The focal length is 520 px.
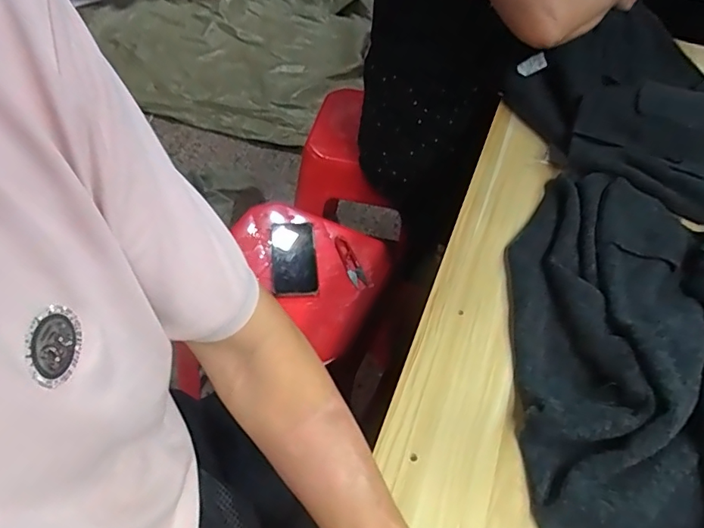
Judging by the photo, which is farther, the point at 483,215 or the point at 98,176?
the point at 483,215

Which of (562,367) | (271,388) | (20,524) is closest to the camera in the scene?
(20,524)

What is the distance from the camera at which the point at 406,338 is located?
4.318 feet

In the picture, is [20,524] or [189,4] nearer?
[20,524]

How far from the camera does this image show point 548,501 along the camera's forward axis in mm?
443

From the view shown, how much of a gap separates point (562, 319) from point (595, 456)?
15.5cm

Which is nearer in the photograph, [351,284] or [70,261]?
[70,261]

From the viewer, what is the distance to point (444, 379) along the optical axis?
54.7 centimetres

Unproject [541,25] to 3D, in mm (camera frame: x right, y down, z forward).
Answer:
(257, -324, 700)

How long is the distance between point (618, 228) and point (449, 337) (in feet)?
0.88

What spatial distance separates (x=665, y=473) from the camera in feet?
1.46

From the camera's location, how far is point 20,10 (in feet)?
0.70

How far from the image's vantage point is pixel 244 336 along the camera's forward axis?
0.38 meters

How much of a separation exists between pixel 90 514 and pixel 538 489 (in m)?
0.36

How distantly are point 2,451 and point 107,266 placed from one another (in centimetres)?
9.4

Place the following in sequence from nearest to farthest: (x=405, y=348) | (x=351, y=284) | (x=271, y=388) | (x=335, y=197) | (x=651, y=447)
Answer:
(x=271, y=388)
(x=651, y=447)
(x=351, y=284)
(x=335, y=197)
(x=405, y=348)

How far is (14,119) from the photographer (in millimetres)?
211

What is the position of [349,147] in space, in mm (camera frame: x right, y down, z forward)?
(-6, -250, 1102)

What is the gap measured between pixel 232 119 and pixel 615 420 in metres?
1.72

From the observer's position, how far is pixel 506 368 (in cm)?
53.8

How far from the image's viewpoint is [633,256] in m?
0.62

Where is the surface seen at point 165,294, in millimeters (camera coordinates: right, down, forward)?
(-113, 19, 313)

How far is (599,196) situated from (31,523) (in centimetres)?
66.7
